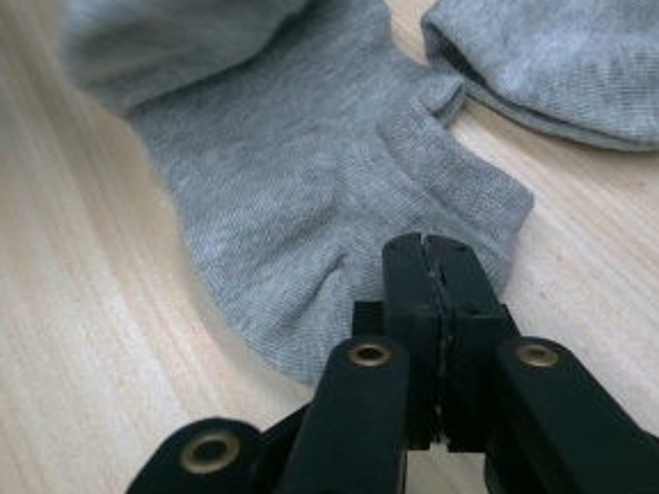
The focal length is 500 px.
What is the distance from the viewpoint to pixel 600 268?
0.364ft

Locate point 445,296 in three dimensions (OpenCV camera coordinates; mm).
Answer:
(18, 8, 77)

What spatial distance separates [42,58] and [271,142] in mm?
98

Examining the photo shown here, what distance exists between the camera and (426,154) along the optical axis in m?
0.105

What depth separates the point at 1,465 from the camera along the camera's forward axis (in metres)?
0.113

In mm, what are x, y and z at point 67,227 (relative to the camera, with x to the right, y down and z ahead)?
(-68, -5, 138)

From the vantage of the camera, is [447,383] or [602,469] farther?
[447,383]

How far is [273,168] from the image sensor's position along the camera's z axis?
11.4 centimetres

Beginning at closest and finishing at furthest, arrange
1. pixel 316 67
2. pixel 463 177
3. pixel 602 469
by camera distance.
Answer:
1. pixel 602 469
2. pixel 463 177
3. pixel 316 67

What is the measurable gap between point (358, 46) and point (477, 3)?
0.033 m

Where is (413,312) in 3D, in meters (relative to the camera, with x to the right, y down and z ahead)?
(0.012, 0.010, 0.073)

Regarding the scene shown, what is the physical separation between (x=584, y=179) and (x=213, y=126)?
0.313ft

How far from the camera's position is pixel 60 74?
163mm

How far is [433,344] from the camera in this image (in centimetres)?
7.3

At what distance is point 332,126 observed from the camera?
0.120m

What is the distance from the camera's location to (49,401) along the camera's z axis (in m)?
0.118

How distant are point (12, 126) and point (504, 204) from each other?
143mm

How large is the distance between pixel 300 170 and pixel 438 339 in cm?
5.4

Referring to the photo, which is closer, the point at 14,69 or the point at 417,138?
the point at 417,138

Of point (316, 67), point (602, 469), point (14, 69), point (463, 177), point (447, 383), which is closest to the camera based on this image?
point (602, 469)

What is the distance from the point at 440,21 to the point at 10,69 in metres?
0.135

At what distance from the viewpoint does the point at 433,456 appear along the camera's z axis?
10.0 cm

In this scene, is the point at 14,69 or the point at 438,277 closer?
the point at 438,277
